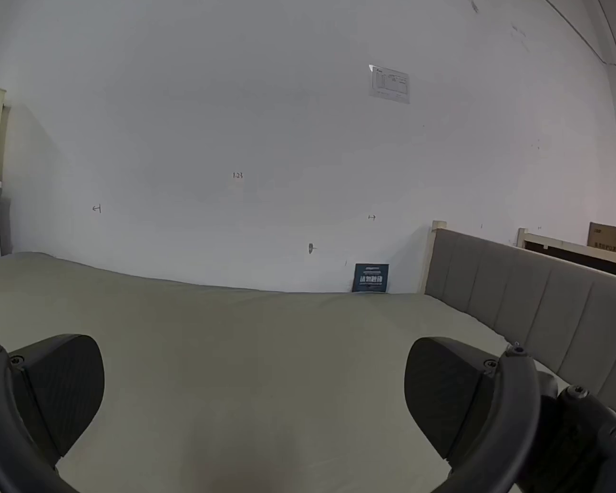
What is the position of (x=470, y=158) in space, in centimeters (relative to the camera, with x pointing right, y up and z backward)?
(90.7, 43.4, -127.4)

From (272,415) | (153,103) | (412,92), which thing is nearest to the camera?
(272,415)

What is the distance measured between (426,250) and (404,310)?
39.7cm

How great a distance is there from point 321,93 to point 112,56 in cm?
99.0

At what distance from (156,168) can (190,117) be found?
26.1 centimetres

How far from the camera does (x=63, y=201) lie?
2.893 ft

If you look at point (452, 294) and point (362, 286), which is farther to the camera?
point (362, 286)

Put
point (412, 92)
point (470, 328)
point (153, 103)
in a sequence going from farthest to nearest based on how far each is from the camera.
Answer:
1. point (412, 92)
2. point (153, 103)
3. point (470, 328)

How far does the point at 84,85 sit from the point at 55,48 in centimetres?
36.1

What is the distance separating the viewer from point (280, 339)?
74.9 centimetres

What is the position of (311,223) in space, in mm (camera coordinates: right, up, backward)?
(14, 98, -1152)

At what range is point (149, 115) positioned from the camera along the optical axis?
899 millimetres

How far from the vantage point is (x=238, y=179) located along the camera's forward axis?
1.045 meters

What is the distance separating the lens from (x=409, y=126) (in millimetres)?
1159

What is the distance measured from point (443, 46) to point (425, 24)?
156 millimetres

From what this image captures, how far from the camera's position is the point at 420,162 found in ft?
3.963

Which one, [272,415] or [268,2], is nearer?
[272,415]

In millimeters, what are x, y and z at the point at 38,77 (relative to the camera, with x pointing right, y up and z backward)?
(-1330, 812, -684)

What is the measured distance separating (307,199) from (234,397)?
2.711 feet

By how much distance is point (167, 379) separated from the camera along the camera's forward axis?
19.07 inches

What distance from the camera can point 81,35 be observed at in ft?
2.275

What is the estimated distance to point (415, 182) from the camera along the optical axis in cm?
122.2
